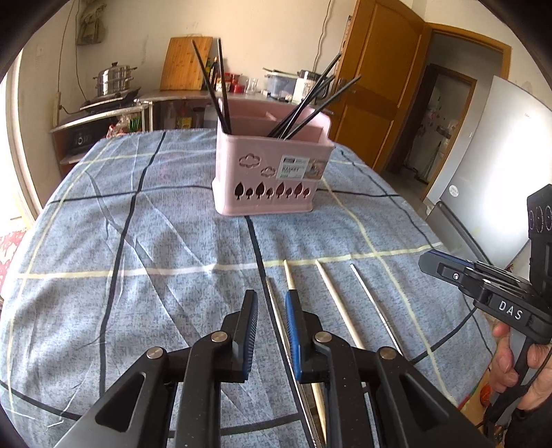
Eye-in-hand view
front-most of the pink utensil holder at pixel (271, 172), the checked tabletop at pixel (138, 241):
the checked tabletop
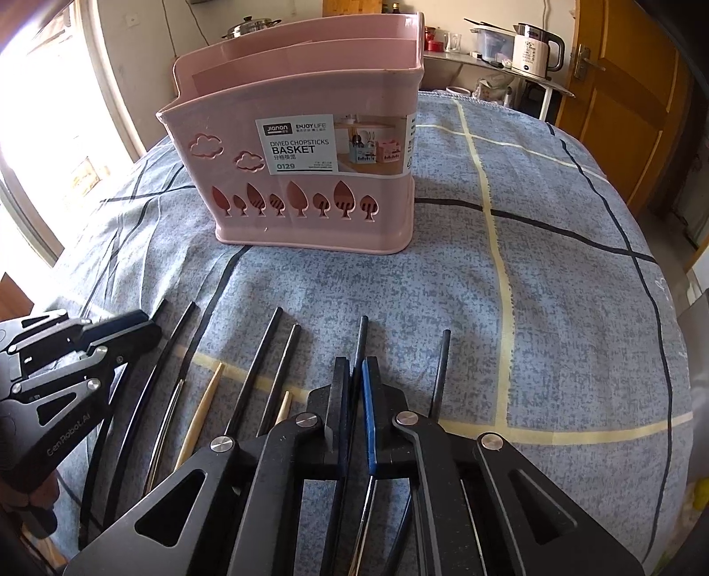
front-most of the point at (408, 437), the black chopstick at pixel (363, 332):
the point at (408, 437)
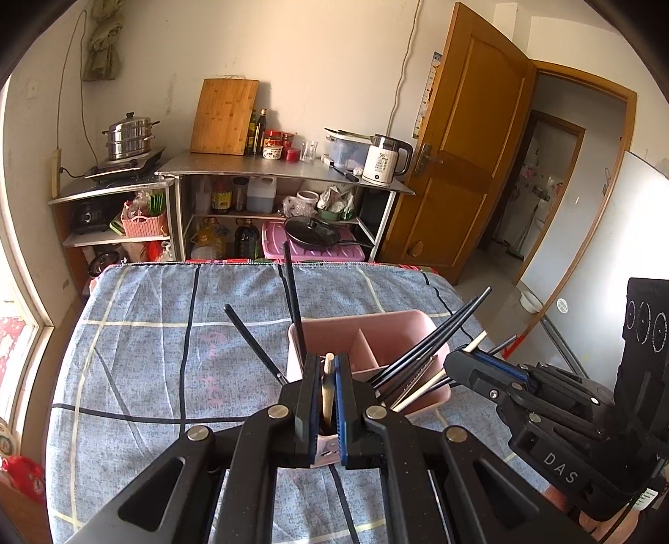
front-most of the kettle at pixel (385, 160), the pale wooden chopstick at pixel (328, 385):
the pale wooden chopstick
